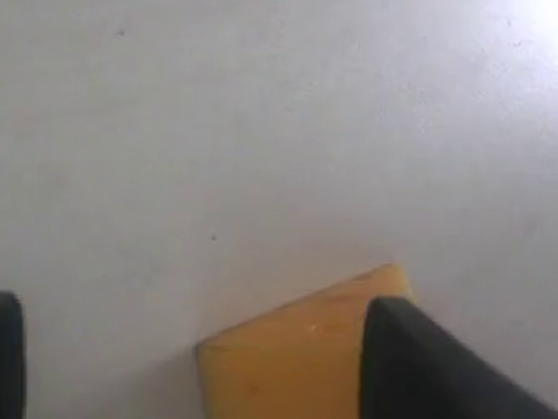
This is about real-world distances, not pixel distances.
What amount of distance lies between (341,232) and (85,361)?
2.90 inches

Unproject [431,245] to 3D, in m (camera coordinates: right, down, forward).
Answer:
(0.041, 0.010, 0.224)

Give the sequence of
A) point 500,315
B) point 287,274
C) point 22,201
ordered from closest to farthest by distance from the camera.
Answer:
point 22,201, point 287,274, point 500,315

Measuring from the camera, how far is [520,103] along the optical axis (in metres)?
0.255

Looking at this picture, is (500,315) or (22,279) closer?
(22,279)

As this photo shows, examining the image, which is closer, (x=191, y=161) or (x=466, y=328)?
(x=191, y=161)

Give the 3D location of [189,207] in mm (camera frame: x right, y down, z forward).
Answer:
(-18, 0, 165)

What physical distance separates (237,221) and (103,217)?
3.3 cm

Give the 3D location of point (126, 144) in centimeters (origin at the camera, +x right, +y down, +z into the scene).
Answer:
(-2.9, -1.2, 15.5)

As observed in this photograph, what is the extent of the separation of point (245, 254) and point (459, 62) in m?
0.095

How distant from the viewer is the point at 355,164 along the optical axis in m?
0.201

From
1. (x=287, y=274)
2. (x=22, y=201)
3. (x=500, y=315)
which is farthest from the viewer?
(x=500, y=315)

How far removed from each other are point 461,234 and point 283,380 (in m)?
0.097

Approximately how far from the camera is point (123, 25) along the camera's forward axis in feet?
0.507

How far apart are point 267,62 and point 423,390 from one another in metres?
0.099

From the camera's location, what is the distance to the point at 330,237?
0.195 metres

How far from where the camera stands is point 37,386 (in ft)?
0.469

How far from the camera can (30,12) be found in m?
0.141

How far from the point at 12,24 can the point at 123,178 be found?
0.115ft

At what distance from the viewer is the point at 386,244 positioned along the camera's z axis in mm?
210

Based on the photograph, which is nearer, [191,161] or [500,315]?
[191,161]

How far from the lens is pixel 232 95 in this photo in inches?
6.82

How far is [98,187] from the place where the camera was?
0.494 ft
